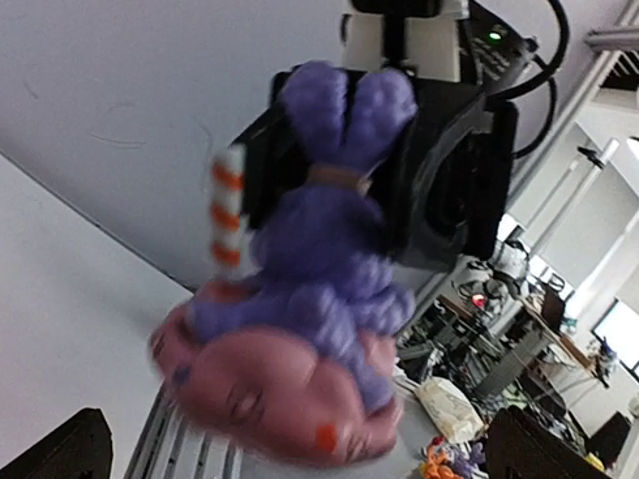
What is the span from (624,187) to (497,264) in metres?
3.38

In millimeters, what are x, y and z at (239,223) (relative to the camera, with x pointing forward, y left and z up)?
(89, 16, 3)

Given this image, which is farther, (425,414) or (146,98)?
(425,414)

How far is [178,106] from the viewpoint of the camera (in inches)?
24.96

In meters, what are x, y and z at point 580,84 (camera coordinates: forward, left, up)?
(0.623, -0.441, 0.251)

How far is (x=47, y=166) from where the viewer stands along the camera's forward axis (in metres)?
0.64

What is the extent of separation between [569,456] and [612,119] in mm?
4123

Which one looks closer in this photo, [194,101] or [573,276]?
[194,101]

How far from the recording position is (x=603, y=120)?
3358mm

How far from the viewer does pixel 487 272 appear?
2431 millimetres

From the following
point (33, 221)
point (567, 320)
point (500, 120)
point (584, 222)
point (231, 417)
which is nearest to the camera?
point (231, 417)

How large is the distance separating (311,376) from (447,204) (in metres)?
0.09

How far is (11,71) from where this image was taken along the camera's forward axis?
0.59 metres

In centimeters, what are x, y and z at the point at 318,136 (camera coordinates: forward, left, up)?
(10.2, 0.0, 2.4)

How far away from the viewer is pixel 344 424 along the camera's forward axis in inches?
3.10

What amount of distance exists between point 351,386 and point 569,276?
5097mm

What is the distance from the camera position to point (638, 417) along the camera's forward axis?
2.162 ft

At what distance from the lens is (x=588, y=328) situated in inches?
178.26

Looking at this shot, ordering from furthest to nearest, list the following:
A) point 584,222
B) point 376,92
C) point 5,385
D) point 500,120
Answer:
point 584,222
point 5,385
point 500,120
point 376,92

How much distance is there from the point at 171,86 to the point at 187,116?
0.175ft

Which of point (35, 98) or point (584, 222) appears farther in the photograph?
point (584, 222)

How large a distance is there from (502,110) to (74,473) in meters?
0.17

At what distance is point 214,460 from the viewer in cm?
42.4
